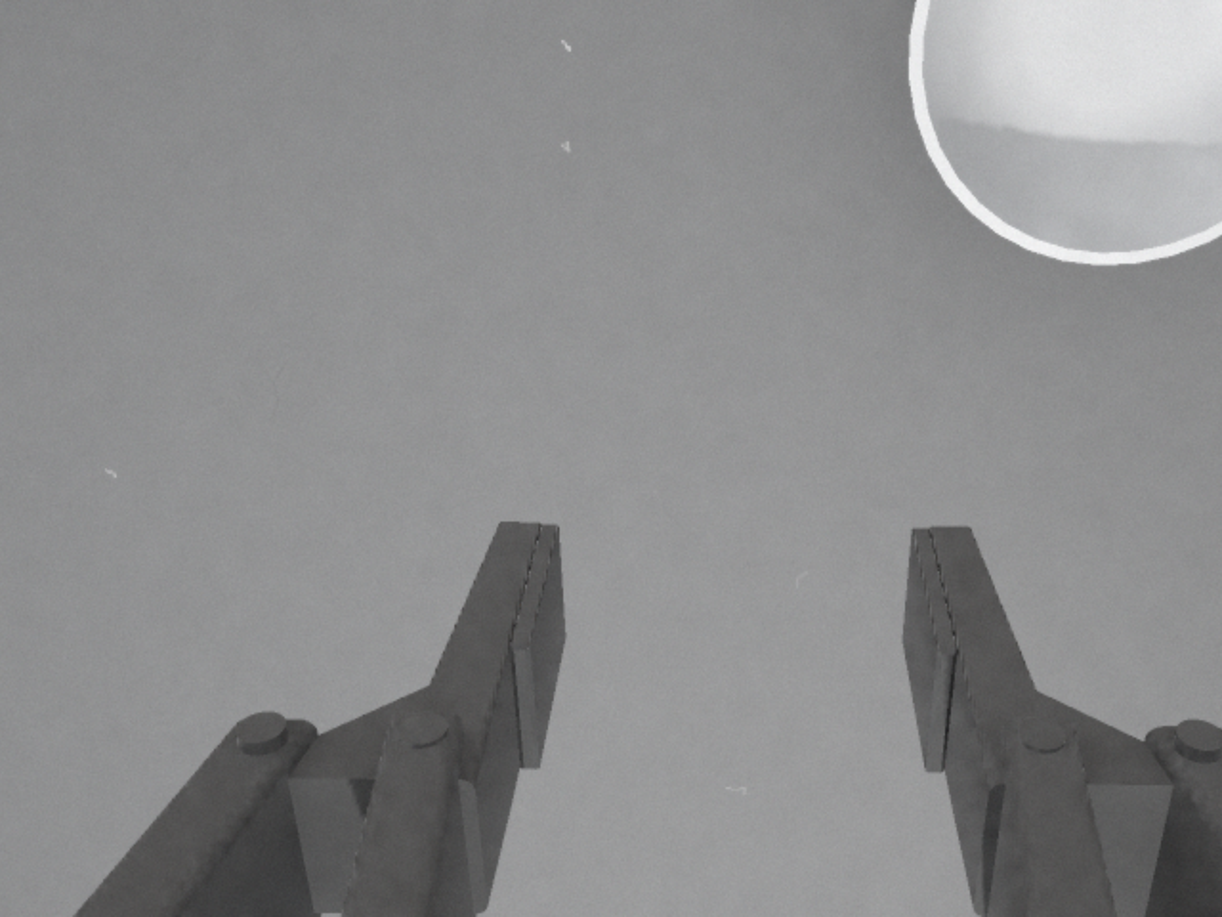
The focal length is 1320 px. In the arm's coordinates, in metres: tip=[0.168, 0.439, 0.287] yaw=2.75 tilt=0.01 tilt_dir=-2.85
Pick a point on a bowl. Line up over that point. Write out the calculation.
Bowl: at (1127, 113)
Spot straight below the gripper: (735, 166)
Error right in the image ≈ 0.097 m
Error up in the image ≈ 0.016 m
Image right, in the arm's axes = (cos(yaw), sin(yaw)) = (cos(2.75), sin(2.75)) = (-0.924, 0.382)
Image up, in the arm's axes = (-sin(yaw), cos(yaw)) = (-0.382, -0.924)
Move = error right * image right + error up * image up = 0.097 * (-0.924, 0.382) + 0.016 * (-0.382, -0.924) = (-0.096, 0.022) m
Goal = tip + move = (0.168, 0.439) + (-0.096, 0.022) = (0.072, 0.461) m
Length of the move = sqrt((-0.096)^2 + 0.022^2) = 0.098 m
Already lined up (within 0.02 m)? 0.098 >= 0.02, so no
